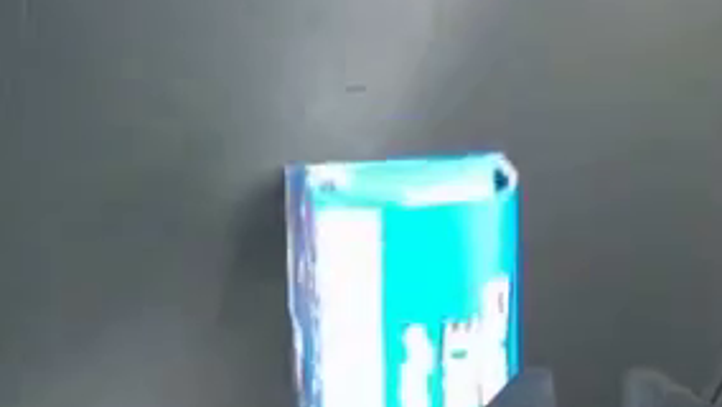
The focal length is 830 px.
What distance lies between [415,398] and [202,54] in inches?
5.78

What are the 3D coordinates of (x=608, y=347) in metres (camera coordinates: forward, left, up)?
(0.311, -0.097, -0.056)

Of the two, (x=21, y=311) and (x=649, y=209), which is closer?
(x=21, y=311)

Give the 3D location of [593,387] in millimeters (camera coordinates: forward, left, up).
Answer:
(311, -91, -73)

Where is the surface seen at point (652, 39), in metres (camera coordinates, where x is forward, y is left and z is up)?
(0.304, -0.111, 0.063)

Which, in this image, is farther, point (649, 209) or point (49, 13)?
point (649, 209)

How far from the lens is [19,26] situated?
0.27 metres

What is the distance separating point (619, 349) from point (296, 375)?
12.5 cm

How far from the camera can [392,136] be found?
0.29m

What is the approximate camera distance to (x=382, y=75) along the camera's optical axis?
288 mm

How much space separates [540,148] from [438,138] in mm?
39

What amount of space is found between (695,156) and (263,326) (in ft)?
0.58

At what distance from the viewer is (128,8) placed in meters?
0.27

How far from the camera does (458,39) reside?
0.955ft

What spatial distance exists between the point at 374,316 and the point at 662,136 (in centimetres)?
18.2

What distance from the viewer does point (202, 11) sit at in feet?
0.91

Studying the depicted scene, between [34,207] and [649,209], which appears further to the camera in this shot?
[649,209]

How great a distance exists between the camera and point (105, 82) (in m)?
0.27

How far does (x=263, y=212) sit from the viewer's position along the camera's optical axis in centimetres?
28.4

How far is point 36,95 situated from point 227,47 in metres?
0.06

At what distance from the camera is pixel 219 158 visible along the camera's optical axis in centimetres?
28.1
